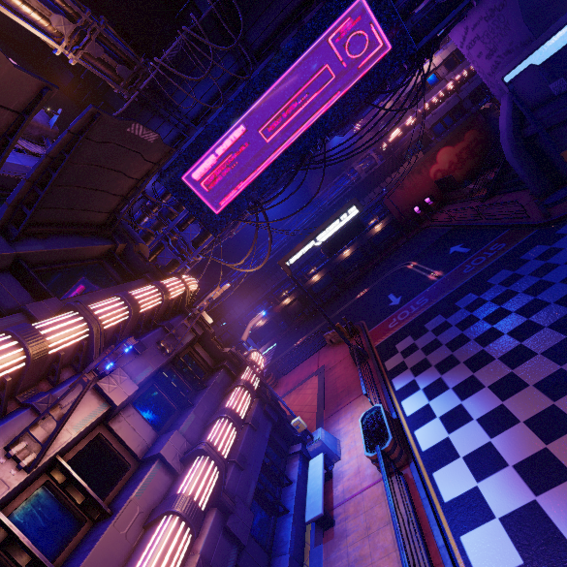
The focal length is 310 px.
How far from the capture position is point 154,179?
1723 cm

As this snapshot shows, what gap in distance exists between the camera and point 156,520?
20.4 ft

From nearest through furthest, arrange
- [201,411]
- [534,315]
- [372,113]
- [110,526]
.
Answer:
[110,526], [201,411], [534,315], [372,113]

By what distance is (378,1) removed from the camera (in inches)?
563

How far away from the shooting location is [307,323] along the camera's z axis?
36.2 meters

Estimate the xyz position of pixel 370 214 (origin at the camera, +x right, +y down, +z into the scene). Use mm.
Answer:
(10945, -8614, 38673)

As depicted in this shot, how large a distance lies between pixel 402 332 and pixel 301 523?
1053 centimetres

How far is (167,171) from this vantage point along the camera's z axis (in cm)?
1660

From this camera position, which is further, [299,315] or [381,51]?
[299,315]

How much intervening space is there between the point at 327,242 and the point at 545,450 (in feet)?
38.4

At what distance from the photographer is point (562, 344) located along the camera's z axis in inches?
359

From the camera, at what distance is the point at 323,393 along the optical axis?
17360 mm

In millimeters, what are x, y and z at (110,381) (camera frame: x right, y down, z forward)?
(-4298, 2428, 7750)

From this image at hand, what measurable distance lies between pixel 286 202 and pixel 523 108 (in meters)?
48.2

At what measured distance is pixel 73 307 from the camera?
7435 millimetres

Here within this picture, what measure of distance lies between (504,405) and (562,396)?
140cm

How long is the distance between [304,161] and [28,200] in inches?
515

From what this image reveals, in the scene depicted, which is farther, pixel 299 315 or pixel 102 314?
pixel 299 315

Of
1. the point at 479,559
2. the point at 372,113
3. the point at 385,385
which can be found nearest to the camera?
the point at 479,559

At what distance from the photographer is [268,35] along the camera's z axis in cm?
1452

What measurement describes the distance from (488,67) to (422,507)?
2192 centimetres

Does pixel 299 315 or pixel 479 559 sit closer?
pixel 479 559

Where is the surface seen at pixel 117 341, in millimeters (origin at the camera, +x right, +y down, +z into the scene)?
(-4660, 1637, 8792)
